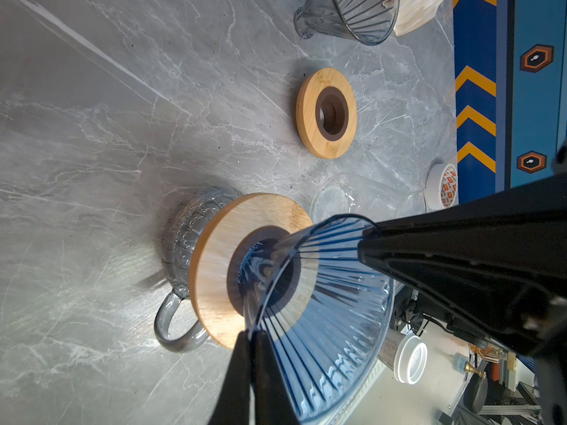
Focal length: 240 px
Input: What depth does the camera see the spot at (161, 412) at?
Output: Approx. 0.233 metres.
Input: What depth does the camera see the spot at (281, 403) at?
Output: Approx. 0.062 metres.
Input: What depth does the camera see the spot at (191, 181) at?
Output: Approx. 0.225 metres.
Input: What depth does the camera see the spot at (535, 324) at?
Output: Approx. 0.111 metres.
Input: What depth does the camera see the spot at (307, 300) at?
Output: Approx. 0.166 metres.
Input: What depth does the camera see the spot at (307, 289) at?
Output: Approx. 0.168 metres.
Input: The spot at (336, 372) — depth?
Output: Approx. 0.139 metres.
